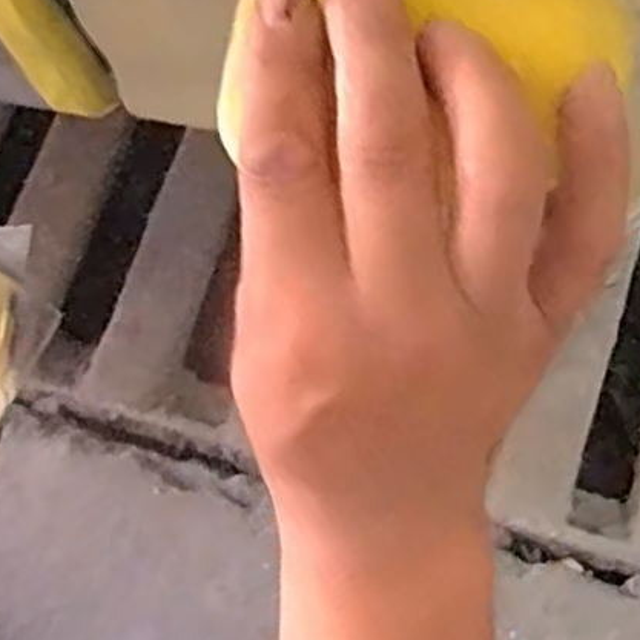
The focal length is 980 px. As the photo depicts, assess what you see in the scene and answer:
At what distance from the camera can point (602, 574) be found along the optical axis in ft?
2.717

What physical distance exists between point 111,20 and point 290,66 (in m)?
0.144

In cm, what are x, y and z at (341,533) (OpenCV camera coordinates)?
(0.6, 5.8, 26.4)

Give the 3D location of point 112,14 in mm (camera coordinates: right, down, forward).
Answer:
(-71, -105, 339)

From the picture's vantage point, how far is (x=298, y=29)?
22.8cm

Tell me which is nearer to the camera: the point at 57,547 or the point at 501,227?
the point at 501,227

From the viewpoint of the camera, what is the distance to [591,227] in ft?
0.731

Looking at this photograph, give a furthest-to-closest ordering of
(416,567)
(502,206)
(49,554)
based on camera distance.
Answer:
1. (49,554)
2. (416,567)
3. (502,206)

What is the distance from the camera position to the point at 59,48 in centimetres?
38.4

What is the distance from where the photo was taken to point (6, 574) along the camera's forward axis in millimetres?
775

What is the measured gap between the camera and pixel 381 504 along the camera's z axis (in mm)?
261

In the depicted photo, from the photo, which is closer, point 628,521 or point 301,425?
point 301,425

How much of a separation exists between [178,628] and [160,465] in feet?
0.435

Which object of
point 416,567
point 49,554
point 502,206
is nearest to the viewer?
point 502,206

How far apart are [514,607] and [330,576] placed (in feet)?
1.916

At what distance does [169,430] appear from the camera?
0.874 metres

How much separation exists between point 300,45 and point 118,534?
634 mm

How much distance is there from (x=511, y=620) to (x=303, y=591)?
22.91 inches

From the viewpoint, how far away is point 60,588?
780 millimetres

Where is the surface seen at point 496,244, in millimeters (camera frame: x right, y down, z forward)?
(39, -17, 213)

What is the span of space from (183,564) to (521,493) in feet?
0.954

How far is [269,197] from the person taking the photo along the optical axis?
0.732 ft

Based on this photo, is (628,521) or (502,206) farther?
(628,521)
